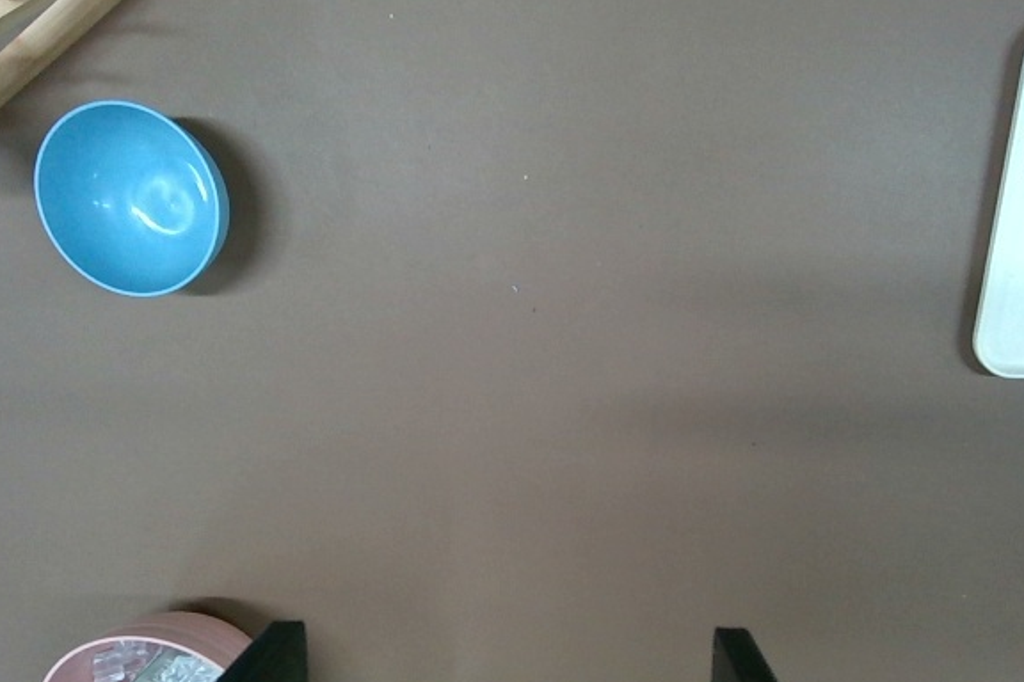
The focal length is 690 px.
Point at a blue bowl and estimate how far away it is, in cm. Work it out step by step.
Position in the image: (132, 199)
Endpoints: (67, 258), (189, 137)
Size in the image = sqrt((189 - 67)**2 + (258 - 137)**2) = 172 px
Actual size ~ 13.1 cm
Depth = focal length * actual size / size in the image = 690 * 13.1 / 172 = 52.6 cm
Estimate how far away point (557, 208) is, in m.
0.538
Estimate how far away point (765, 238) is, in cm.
53.9
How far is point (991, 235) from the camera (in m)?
0.532
